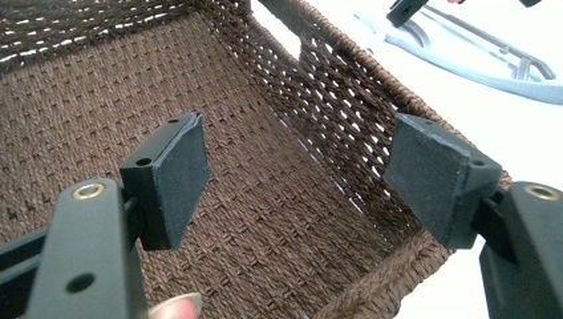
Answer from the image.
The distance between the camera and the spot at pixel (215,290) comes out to 19.9 cm.
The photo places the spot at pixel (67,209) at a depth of 6.6 cm.
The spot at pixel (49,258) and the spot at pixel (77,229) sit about 0.8 cm from each other.
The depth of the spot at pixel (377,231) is 22.7 cm.
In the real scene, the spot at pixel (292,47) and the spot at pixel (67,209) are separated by 31.9 cm, point to point.
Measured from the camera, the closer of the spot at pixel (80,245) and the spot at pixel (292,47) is the spot at pixel (80,245).
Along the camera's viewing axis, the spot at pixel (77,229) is 6.0 cm out.
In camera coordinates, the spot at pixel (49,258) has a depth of 5.4 cm.
